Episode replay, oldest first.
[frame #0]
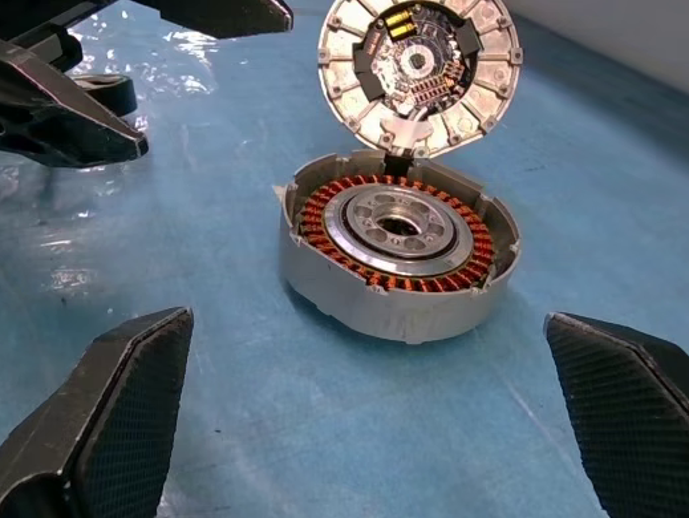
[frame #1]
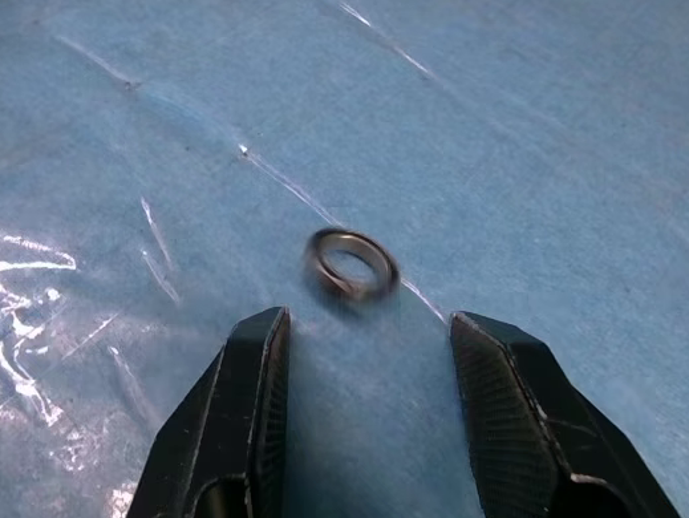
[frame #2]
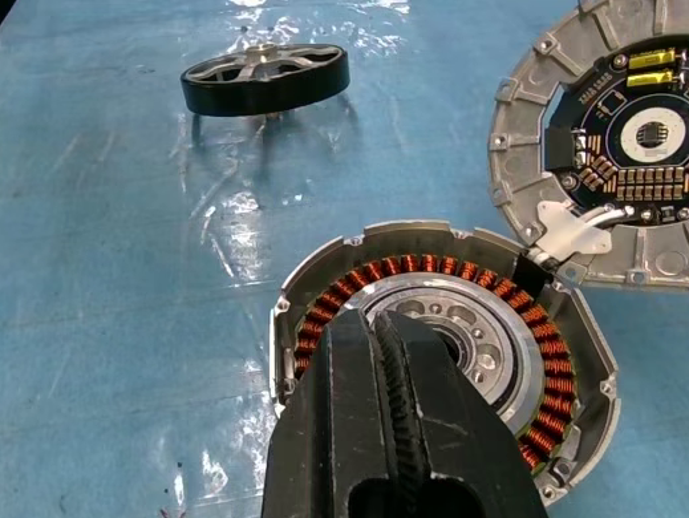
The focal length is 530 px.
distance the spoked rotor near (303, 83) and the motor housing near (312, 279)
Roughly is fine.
~0.11 m

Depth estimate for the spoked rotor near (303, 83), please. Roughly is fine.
~0.23 m

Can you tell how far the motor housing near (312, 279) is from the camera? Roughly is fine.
~0.16 m

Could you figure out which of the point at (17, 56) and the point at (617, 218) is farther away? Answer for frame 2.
The point at (17, 56)

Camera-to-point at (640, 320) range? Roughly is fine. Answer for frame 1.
~0.12 m

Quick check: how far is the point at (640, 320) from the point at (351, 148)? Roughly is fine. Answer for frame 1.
~0.08 m

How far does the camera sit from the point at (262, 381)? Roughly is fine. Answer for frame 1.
~0.07 m

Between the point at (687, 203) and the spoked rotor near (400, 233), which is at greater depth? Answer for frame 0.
The point at (687, 203)

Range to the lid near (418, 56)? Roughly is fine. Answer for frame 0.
~0.24 m

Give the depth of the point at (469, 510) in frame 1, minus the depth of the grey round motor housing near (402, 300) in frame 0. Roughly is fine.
-0.09 m

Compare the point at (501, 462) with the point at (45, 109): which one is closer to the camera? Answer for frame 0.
The point at (45, 109)

